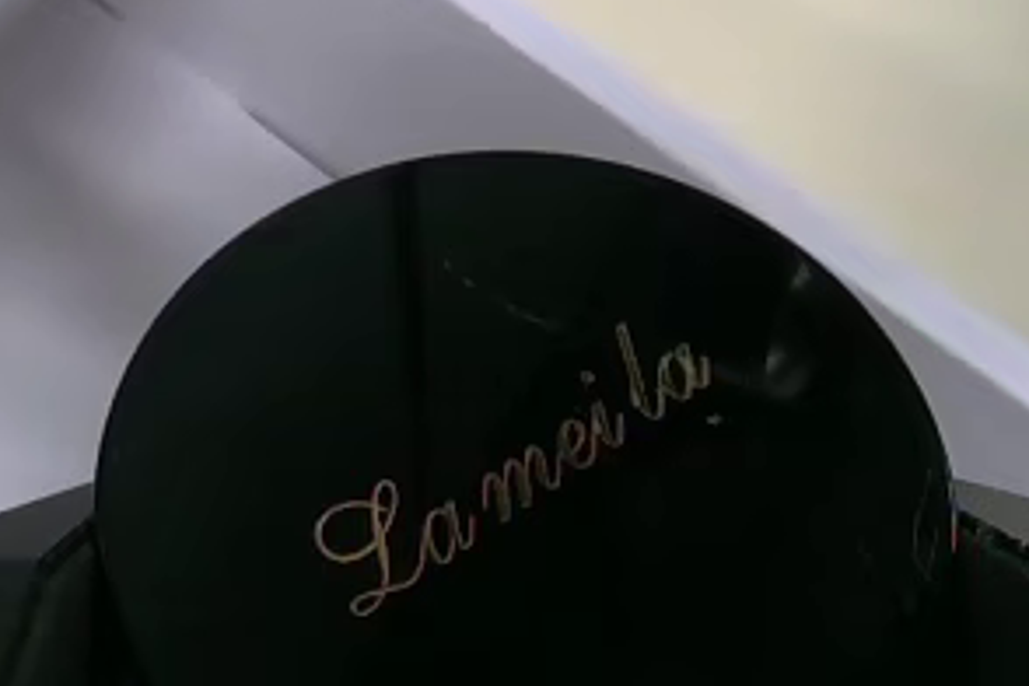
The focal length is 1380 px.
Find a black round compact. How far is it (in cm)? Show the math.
Pixel: (530, 498)
Edge pixels: (133, 664), (934, 435)
Apparent size = √((934 − 133)² + (664 − 435)²) = 833 px
Real size ≈ 4.9 cm
Distance from the camera = focal length × real size / apparent size = 1380 × 4.9 / 833 = 8.1 cm
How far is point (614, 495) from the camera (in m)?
0.080
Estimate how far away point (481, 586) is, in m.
0.077
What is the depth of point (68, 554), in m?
0.079
